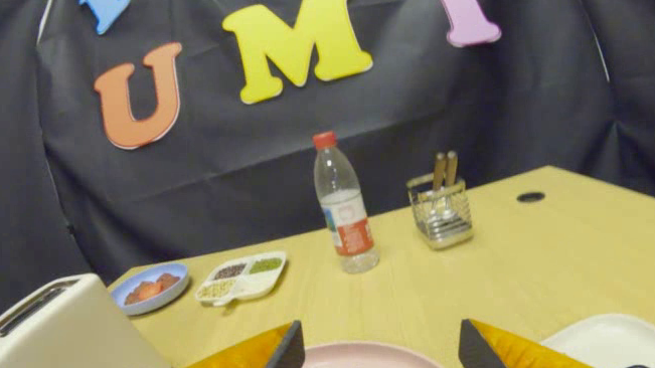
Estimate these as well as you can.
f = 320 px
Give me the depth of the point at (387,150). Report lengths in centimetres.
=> 83.2
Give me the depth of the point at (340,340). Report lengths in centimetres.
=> 31.4
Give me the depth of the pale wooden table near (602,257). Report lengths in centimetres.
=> 26.4
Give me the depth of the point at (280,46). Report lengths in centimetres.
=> 79.8
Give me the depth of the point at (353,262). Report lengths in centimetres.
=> 47.0
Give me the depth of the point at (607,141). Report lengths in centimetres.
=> 72.7
